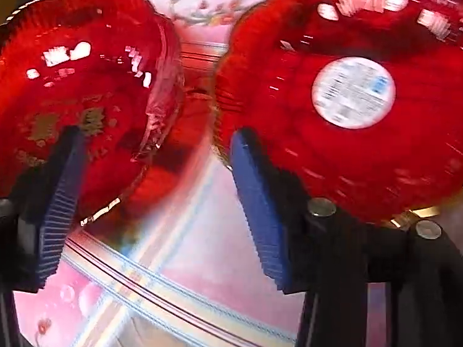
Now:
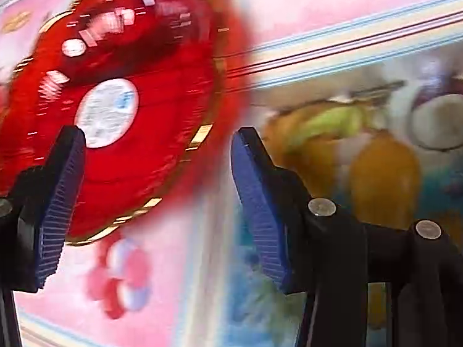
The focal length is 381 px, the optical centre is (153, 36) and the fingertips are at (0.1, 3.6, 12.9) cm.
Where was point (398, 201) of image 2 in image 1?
out of view
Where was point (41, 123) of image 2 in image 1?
[271, 75]
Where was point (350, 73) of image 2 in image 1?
out of view
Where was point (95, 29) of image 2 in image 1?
[352, 0]
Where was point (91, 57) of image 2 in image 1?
[338, 26]
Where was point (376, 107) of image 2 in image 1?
out of view
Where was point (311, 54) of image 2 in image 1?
out of view
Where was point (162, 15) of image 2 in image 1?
[439, 13]
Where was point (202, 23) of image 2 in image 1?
out of view
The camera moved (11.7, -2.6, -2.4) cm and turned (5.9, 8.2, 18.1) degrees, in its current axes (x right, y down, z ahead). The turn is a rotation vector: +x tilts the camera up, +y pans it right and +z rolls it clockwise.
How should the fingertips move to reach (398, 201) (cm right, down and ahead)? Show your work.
Match in image 1: out of view, so can't triangulate
Depth ≈ 10.6 cm
Right of the camera ≈ 8.7 cm
Down from the camera ≈ 5.9 cm
From the fingertips = (right, down, depth) − fingertips = (8.7, 5.9, 10.6) − (0.1, 3.6, 12.9) = (8.6, 2.3, -2.3) cm
Between the fingers? no
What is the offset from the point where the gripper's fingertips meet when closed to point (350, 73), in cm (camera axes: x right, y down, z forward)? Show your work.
Match in image 1: out of view, so can't triangulate
Depth ≈ 14.6 cm
Right of the camera ≈ 8.3 cm
Down from the camera ≈ 1.5 cm
From the fingertips = (right, down, depth) − fingertips = (8.3, 1.5, 14.6) − (0.1, 3.6, 12.9) = (8.2, -2.1, 1.7) cm
Between the fingers? no
